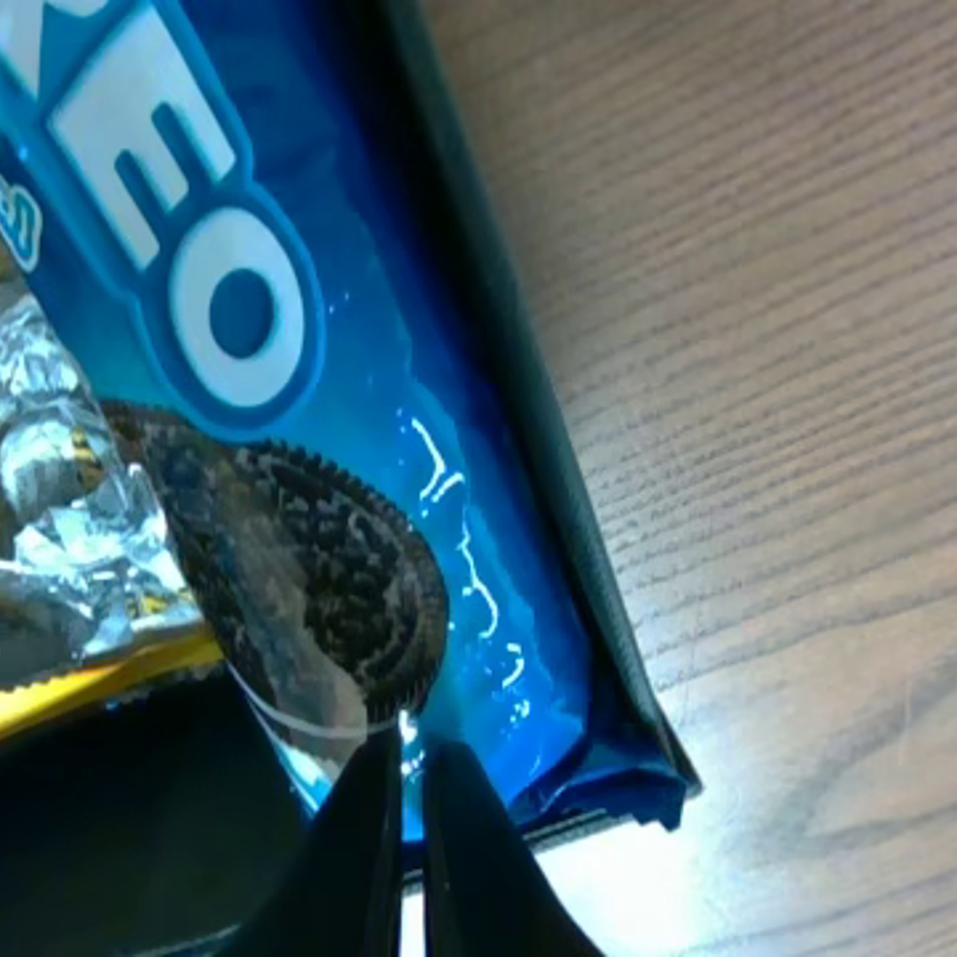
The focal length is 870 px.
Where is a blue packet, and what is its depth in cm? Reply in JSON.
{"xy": [184, 184], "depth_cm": 7.9}
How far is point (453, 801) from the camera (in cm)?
7.7
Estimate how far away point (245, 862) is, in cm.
12.4
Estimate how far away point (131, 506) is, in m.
0.120
